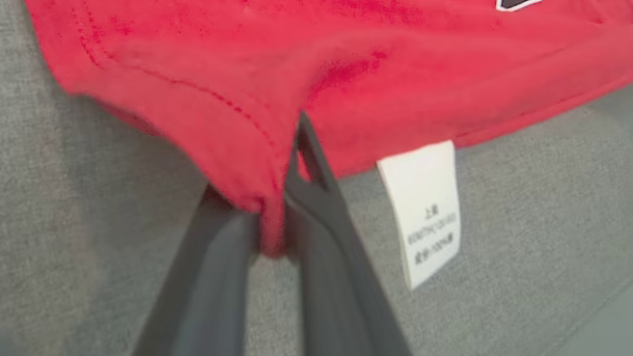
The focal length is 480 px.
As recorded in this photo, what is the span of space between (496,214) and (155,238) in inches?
6.27

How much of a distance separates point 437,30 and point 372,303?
0.187 m

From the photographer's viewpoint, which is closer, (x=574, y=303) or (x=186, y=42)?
(x=186, y=42)

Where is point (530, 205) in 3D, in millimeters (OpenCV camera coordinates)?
(104, 12, 250)

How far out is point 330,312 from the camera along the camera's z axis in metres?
0.068

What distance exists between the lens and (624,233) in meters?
0.309

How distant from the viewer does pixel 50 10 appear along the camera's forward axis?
0.426 ft

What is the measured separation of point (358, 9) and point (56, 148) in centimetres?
13.8

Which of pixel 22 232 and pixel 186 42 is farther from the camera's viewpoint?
pixel 186 42

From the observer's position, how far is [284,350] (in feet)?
0.540

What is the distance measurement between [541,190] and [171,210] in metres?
0.194

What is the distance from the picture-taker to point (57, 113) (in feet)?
0.424

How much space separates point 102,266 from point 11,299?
0.079 ft

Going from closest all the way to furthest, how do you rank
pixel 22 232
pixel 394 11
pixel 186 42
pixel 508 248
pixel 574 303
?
1. pixel 22 232
2. pixel 186 42
3. pixel 394 11
4. pixel 508 248
5. pixel 574 303

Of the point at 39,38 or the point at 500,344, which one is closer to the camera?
the point at 39,38

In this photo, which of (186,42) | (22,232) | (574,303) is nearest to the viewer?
(22,232)

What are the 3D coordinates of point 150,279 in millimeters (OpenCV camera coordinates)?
(-49, 30, 140)

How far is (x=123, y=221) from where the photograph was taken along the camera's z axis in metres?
0.137

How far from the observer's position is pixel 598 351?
819 millimetres

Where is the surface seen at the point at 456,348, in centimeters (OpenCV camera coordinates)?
(5.6, 6.8, 21.3)

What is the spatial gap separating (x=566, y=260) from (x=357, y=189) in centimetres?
14.3

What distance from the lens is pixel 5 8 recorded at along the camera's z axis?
4.90 inches

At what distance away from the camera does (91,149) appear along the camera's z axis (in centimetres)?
13.4
